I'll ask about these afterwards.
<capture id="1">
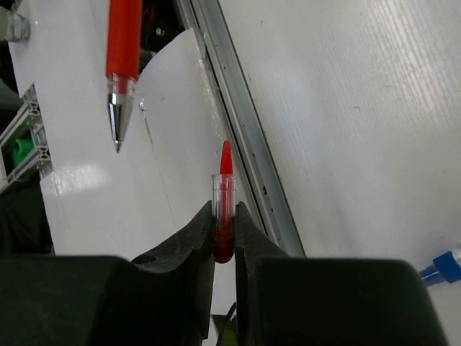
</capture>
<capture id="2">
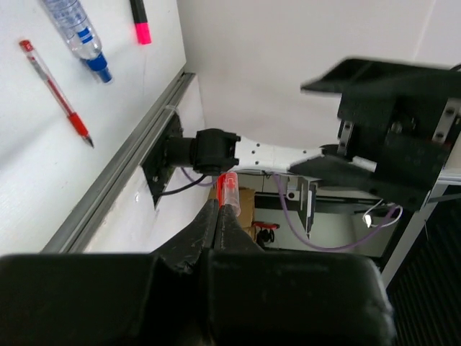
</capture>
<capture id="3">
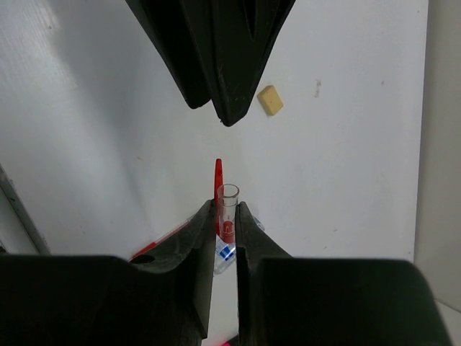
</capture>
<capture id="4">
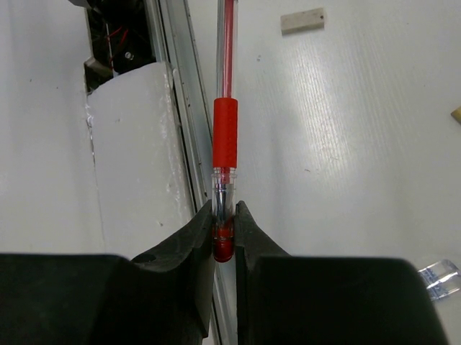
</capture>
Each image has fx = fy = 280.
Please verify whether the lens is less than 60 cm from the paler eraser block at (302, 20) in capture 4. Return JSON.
{"answer": true}
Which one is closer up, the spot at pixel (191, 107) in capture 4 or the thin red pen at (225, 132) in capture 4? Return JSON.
{"answer": "thin red pen at (225, 132) in capture 4"}
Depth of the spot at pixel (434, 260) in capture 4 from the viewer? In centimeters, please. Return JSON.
{"answer_cm": 29.7}
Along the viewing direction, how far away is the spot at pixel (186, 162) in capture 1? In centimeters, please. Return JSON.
{"answer_cm": 42.4}
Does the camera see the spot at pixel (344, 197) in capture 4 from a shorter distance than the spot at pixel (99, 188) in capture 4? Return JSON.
{"answer": true}
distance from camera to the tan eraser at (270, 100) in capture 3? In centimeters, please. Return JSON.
{"answer_cm": 36.1}
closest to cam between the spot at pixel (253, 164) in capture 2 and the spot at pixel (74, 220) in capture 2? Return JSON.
{"answer": "spot at pixel (74, 220) in capture 2"}
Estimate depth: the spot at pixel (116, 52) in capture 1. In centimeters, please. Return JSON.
{"answer_cm": 9.1}
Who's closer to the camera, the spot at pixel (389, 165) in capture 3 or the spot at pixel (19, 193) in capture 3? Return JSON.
{"answer": "spot at pixel (19, 193) in capture 3"}
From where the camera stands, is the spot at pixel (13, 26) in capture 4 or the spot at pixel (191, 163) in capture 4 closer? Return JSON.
{"answer": "spot at pixel (191, 163) in capture 4"}
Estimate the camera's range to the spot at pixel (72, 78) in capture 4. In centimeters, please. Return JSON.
{"answer_cm": 46.8}
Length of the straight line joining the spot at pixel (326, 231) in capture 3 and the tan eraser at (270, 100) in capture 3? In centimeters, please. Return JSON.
{"answer_cm": 27.6}
